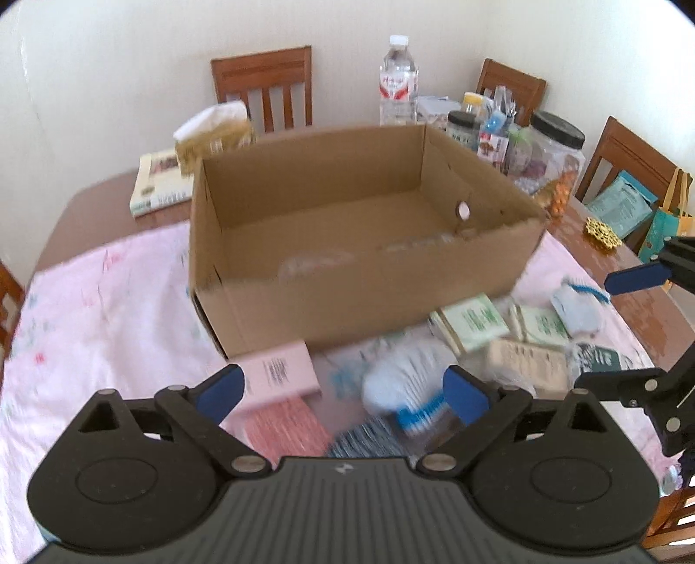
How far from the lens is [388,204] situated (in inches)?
16.78

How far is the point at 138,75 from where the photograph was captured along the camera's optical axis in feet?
2.80

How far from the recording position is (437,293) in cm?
25.8

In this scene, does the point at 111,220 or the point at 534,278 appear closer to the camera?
the point at 534,278

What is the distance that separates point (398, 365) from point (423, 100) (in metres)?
1.36

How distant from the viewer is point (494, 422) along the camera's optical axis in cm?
7.2

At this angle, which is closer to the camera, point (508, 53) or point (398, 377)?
point (398, 377)

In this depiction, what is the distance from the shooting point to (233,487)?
49 mm

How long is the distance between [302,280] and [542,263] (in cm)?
32.4

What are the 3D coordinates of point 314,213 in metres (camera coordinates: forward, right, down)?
(0.412, -0.037, -0.102)

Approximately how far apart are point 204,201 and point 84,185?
1342mm

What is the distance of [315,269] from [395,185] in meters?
0.29

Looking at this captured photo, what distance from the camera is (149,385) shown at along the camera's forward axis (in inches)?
9.64

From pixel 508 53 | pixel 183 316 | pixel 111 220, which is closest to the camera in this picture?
pixel 183 316

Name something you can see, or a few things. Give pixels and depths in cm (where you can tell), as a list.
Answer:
- open cardboard box (360, 277): 20.9 cm
- book (160, 186): 44.8 cm
- water bottle (398, 82)
- black-lidded jar (552, 160): 36.8 cm
- pink box (282, 372): 22.9 cm
- gold coaster (601, 231): 39.8 cm

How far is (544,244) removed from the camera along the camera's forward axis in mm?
381

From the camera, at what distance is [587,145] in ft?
2.85

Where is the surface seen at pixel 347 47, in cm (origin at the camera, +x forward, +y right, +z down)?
(106.0, 1.9, -101.6)
